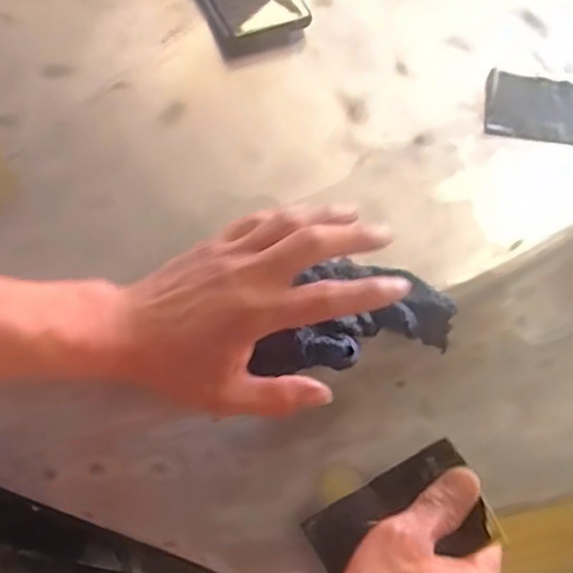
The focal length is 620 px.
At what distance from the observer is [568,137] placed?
0.564 meters

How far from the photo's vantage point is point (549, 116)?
57.1 centimetres

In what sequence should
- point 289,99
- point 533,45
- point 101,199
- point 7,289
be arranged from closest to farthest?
1. point 7,289
2. point 101,199
3. point 289,99
4. point 533,45

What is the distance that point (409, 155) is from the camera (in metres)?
0.533

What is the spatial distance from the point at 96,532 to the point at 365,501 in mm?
300

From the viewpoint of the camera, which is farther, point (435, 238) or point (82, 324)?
point (435, 238)

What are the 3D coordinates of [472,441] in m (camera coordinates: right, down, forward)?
(0.131, 0.114, 0.471)

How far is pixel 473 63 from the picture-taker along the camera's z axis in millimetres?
588

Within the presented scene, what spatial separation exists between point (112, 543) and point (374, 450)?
0.961 feet

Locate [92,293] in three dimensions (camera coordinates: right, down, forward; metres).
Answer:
(-0.119, 0.005, 0.367)

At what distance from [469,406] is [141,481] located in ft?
0.803

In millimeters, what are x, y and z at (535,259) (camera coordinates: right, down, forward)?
(182, -17, 510)

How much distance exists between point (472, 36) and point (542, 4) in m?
0.084

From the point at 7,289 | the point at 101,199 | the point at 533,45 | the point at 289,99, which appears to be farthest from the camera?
the point at 533,45

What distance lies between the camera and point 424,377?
47.1cm

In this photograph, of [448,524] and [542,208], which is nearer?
[448,524]

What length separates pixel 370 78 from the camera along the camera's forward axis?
0.557m

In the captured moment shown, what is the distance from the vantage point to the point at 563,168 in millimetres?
549

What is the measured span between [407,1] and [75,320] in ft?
1.424

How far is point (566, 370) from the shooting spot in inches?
19.69

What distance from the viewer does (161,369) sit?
359 millimetres

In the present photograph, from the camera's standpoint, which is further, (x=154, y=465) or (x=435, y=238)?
(x=435, y=238)
